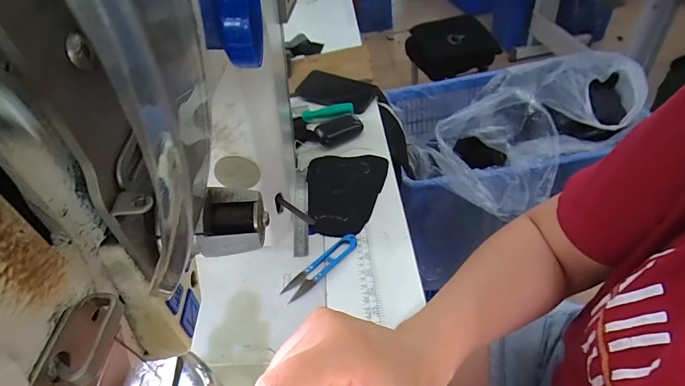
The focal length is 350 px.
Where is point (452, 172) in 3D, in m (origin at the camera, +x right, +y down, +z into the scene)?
(0.241, -0.045, 0.780)

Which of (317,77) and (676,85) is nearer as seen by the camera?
(317,77)

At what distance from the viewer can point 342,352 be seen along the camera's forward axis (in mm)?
180

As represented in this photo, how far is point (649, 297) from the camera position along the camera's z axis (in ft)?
0.758

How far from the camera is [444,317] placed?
274mm

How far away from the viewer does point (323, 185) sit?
550 millimetres

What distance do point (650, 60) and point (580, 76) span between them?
3.271 ft

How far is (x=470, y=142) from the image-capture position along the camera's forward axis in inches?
36.55

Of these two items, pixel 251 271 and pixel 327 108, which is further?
pixel 327 108

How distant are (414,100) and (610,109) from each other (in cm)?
53.7

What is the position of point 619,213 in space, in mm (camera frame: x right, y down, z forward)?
(207, 15, 265)

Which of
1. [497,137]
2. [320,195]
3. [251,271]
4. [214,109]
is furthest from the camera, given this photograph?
[497,137]

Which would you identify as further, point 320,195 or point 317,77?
point 317,77

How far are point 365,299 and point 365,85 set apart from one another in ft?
1.527

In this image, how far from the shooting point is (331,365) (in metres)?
0.176

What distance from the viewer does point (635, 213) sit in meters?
0.256

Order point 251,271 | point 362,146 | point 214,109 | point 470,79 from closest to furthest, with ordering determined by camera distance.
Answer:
point 214,109 < point 251,271 < point 362,146 < point 470,79

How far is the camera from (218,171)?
14.71 inches

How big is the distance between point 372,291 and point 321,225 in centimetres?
12.2

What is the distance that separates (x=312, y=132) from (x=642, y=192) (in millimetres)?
497

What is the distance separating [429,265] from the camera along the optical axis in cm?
92.8

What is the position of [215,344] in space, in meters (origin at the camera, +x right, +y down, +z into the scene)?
(-0.139, 0.166, 0.387)

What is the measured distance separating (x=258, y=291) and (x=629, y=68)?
35.71 inches
